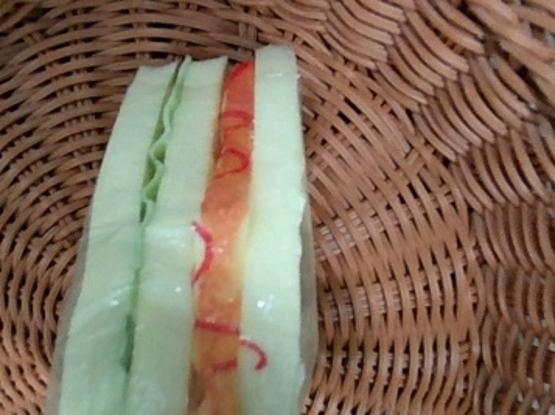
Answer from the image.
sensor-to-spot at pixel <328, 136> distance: 0.195 m.
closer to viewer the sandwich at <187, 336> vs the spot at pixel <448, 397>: The sandwich at <187, 336>.
